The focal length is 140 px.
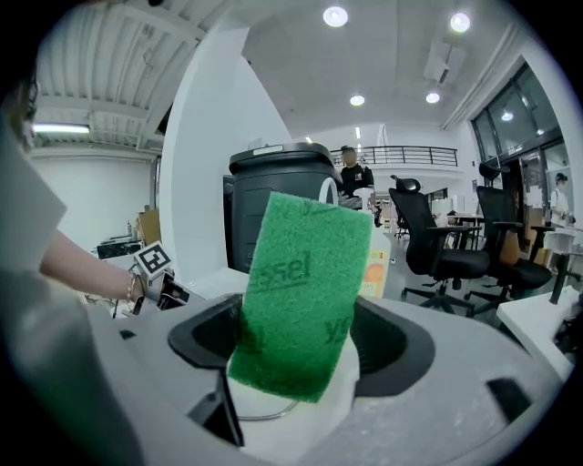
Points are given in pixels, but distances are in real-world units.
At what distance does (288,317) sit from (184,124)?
715 mm

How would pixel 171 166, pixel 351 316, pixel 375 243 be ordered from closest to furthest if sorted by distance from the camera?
1. pixel 351 316
2. pixel 375 243
3. pixel 171 166

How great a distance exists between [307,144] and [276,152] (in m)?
0.129

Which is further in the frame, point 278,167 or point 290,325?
point 278,167

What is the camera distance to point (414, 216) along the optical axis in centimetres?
87.0

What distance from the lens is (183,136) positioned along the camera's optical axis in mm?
397

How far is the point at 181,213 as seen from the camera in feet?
1.451

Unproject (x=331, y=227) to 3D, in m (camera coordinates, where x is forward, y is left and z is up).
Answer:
(0.075, -0.022, 0.001)

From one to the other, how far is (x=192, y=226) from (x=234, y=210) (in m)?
0.229

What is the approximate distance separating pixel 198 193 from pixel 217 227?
0.175 metres

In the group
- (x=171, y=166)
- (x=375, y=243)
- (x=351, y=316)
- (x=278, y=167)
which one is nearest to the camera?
(x=351, y=316)

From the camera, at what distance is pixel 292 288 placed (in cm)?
7.2

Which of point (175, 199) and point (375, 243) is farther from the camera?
point (175, 199)

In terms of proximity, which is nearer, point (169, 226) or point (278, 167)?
point (169, 226)

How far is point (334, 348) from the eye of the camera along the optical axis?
6.8 cm

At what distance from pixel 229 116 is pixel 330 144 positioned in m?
5.421

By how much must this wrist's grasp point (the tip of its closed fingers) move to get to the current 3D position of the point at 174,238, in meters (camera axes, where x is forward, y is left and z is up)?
(0.312, 0.431, 0.021)

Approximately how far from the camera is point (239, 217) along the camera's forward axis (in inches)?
25.99

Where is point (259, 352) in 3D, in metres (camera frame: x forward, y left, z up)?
(0.069, 0.021, -0.079)

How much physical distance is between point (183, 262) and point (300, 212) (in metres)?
0.581

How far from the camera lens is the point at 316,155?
522 mm

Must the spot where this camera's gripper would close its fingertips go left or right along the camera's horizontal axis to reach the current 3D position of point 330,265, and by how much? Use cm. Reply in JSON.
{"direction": "right", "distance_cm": 2.8}

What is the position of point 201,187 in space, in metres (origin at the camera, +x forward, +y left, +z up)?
(0.507, 0.382, 0.176)

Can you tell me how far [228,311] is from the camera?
62 millimetres

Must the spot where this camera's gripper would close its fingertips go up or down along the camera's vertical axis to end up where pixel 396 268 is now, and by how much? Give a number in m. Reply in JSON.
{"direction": "down", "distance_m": 0.498}

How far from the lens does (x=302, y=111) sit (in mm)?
3676

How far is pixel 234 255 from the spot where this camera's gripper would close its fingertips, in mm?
668
